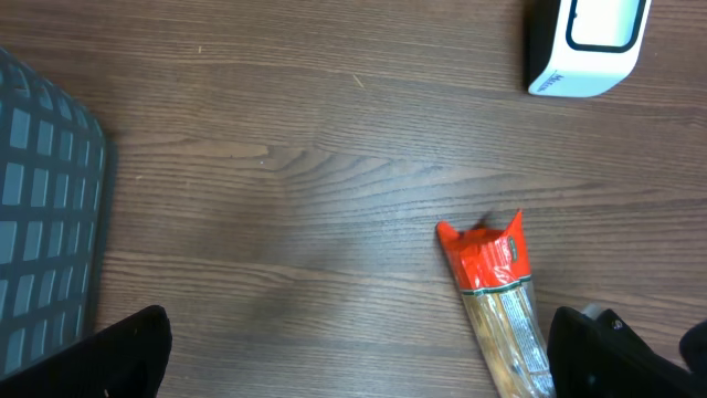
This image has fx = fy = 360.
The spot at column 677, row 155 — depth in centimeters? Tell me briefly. Somewhere near 41.6 centimeters.
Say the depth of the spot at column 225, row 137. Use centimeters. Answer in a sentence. The camera is 38.1 centimeters from the spot at column 225, row 137.
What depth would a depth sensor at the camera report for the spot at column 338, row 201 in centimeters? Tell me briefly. About 38.4 centimeters from the camera.
